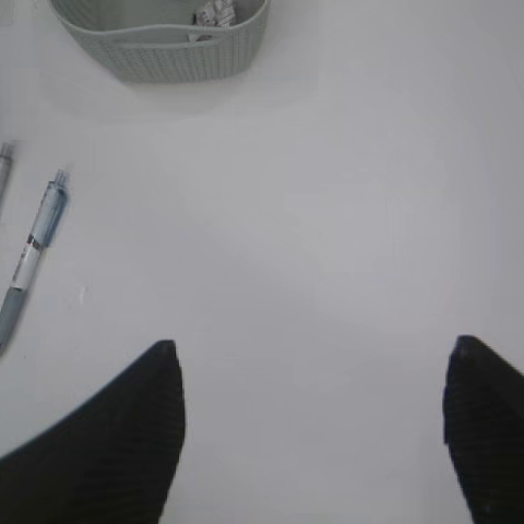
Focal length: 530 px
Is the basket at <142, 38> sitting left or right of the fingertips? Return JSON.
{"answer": "left"}
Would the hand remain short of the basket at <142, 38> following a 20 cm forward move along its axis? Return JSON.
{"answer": true}
